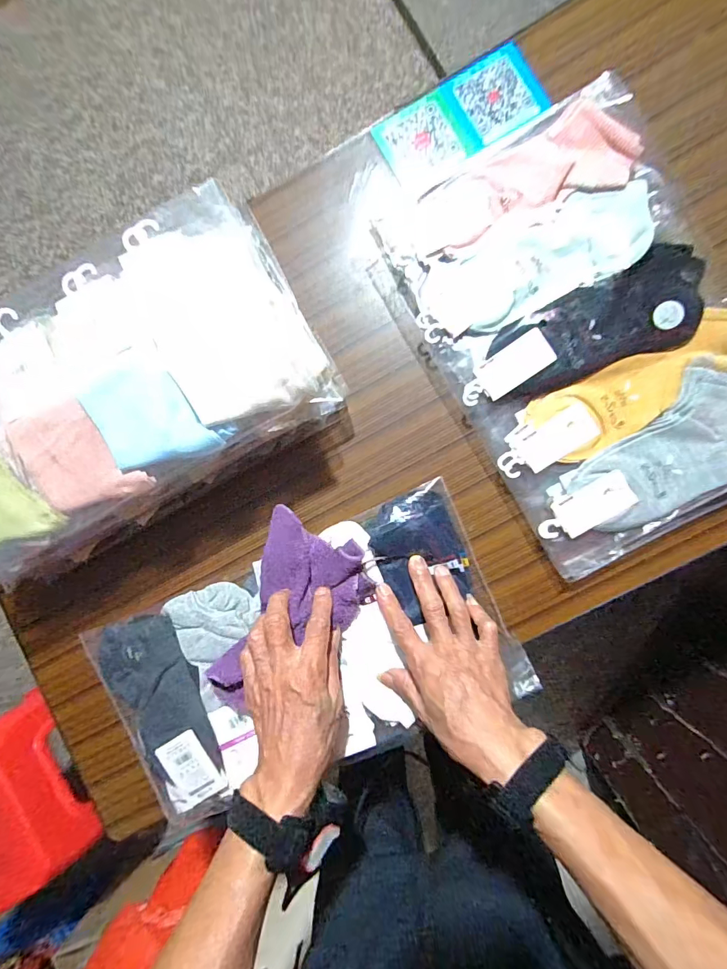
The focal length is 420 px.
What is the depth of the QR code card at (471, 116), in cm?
46.1
